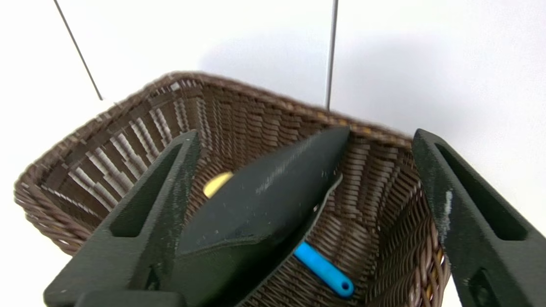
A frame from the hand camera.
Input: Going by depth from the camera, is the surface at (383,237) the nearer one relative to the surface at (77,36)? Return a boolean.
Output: True
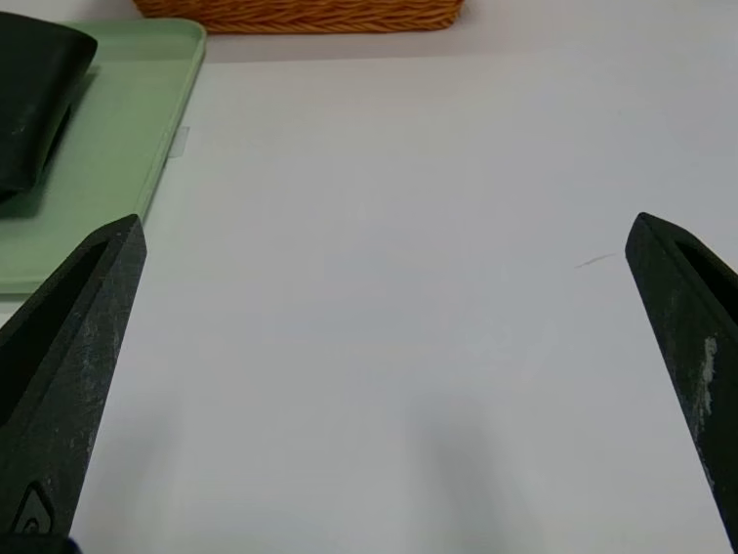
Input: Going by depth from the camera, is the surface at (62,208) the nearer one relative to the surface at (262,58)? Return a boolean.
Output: True
